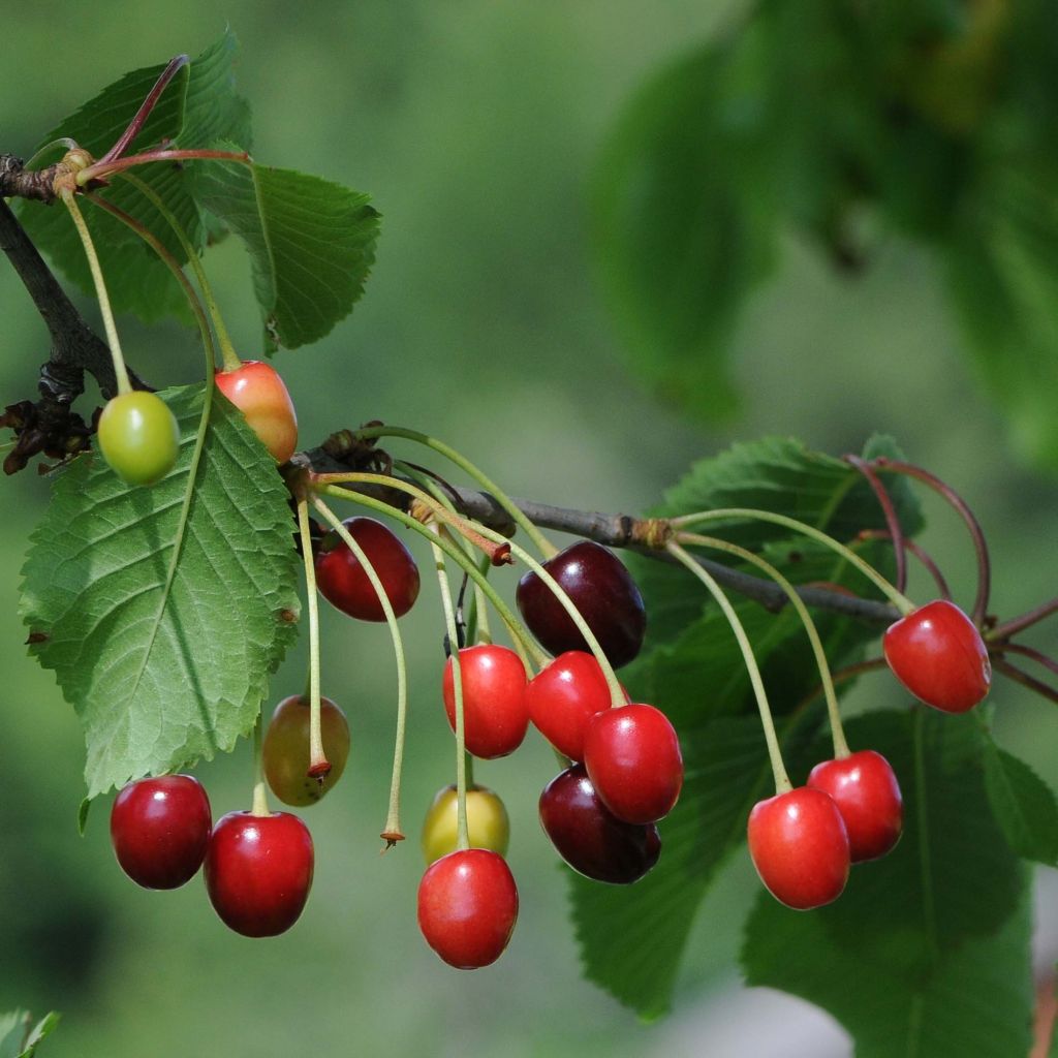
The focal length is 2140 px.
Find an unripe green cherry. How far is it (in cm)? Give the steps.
Pixel: (138, 437)
Endpoints: (128, 393), (150, 484)
Apparent span = sqrt((150 - 128)**2 + (484 - 393)**2) = 94 px
Real span ~ 1.1 cm
Depth = focal length * real span / apparent span = 2140 * 1.1 / 94 = 25.0 cm
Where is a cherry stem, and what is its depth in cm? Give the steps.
Pixel: (401, 667)
Endpoints: (315, 496), (401, 836)
Apparent span = sqrt((401 - 315)**2 + (836 - 496)**2) = 351 px
Real span ~ 4.4 cm
Depth = focal length * real span / apparent span = 2140 * 4.4 / 351 = 26.8 cm
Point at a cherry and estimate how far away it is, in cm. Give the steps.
Pixel: (589, 598)
Endpoints: (523, 576), (646, 629)
Apparent span = sqrt((646 - 523)**2 + (629 - 576)**2) = 134 px
Real span ~ 1.7 cm
Depth = focal length * real span / apparent span = 2140 * 1.7 / 134 = 27.1 cm
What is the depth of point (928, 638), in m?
0.290
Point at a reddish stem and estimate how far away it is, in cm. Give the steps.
Pixel: (145, 109)
Endpoints: (97, 164), (183, 55)
Apparent span = sqrt((183 - 97)**2 + (164 - 55)**2) = 139 px
Real span ~ 1.8 cm
Depth = focal length * real span / apparent span = 2140 * 1.8 / 139 = 27.7 cm
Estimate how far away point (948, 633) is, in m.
0.289
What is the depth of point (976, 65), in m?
0.276
